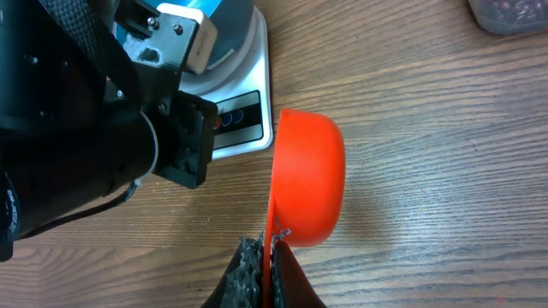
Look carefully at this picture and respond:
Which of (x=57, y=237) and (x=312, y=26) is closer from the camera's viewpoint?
(x=312, y=26)

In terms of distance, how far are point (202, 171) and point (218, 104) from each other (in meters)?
0.12

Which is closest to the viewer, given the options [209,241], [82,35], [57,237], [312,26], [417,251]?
[82,35]

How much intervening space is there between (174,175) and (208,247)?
0.360 feet

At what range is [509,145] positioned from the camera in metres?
0.20

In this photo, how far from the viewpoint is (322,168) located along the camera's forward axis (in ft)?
0.32

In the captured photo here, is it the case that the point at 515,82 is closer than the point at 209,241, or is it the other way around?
the point at 515,82

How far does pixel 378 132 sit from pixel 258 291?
219 millimetres

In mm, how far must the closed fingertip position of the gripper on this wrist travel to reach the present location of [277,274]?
26

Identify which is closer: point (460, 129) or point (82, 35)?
point (82, 35)

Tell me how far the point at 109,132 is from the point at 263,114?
0.16 metres

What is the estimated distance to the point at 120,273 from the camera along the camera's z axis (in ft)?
1.11

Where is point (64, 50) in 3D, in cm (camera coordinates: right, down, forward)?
(-8.0, -3.9, 10.6)

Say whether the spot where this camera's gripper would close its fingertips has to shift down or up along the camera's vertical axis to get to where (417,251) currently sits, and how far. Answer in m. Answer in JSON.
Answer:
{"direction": "down", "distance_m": 0.041}

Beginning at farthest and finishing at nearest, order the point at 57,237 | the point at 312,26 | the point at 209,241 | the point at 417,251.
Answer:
the point at 57,237 > the point at 312,26 > the point at 209,241 > the point at 417,251

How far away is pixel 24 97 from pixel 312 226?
119mm

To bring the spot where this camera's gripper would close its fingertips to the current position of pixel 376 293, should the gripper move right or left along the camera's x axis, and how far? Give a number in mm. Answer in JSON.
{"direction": "right", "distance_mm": 81}

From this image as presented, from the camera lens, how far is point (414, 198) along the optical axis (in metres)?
0.22

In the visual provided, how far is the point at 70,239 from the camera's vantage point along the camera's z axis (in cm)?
40.0

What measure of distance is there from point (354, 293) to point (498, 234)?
11.1cm

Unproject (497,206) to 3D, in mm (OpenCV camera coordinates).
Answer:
(161, 39, 197)

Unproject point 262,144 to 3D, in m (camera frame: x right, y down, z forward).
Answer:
(-0.009, -0.009, 0.285)

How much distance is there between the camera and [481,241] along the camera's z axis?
19.5cm

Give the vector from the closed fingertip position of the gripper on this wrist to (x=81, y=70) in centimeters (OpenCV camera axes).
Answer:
(-7.8, -6.9, 1.9)

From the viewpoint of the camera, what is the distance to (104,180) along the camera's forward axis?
0.516ft

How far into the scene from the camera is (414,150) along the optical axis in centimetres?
23.3

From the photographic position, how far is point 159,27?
0.19 meters
